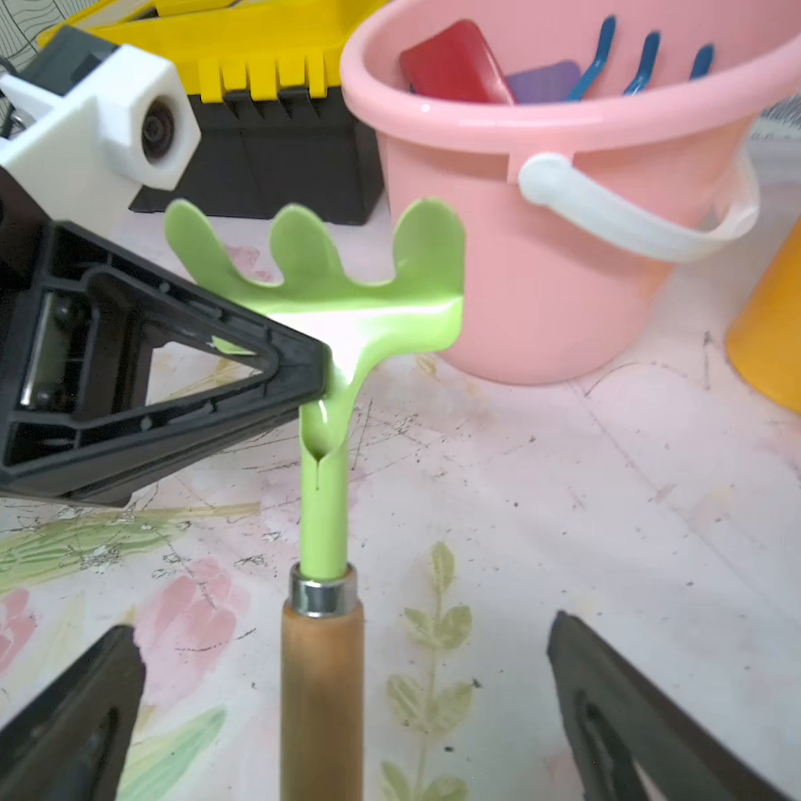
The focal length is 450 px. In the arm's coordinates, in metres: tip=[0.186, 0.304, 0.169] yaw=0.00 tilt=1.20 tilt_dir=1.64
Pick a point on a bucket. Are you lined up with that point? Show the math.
Bucket: pixel (584, 190)
Going straight down, the gripper lands at: (357, 671)
Error right in the image ~ 0.089 m
Error up in the image ~ 0.134 m
Image right, in the arm's axes = (cos(yaw), sin(yaw)) = (cos(0.00), sin(0.00)) = (1.000, 0.000)
Image up, in the arm's axes = (-sin(yaw), cos(yaw)) = (0.000, 1.000)
Move = error right * image right + error up * image up = 0.089 * (1.000, 0.000) + 0.134 * (0.000, 1.000) = (0.089, 0.134) m
Goal = tip + move = (0.186, 0.304) + (0.089, 0.134) = (0.275, 0.438) m
Distance to move = sqrt(0.089**2 + 0.134**2) = 0.161 m
Lined up (within 0.02 m)? 0.161 >= 0.02, so no
